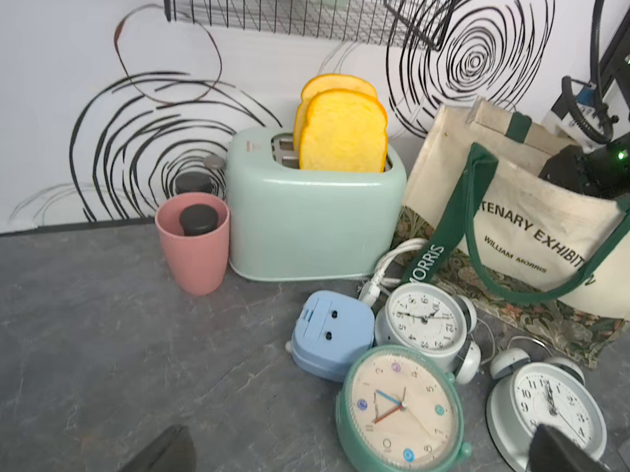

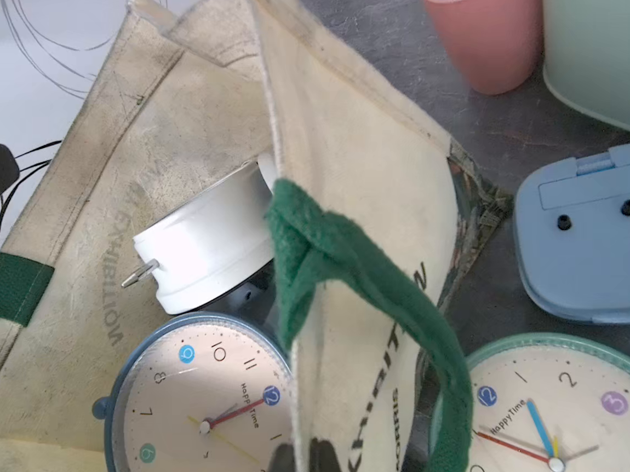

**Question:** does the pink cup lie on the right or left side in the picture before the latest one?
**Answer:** left

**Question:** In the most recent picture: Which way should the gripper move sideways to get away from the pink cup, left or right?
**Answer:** left

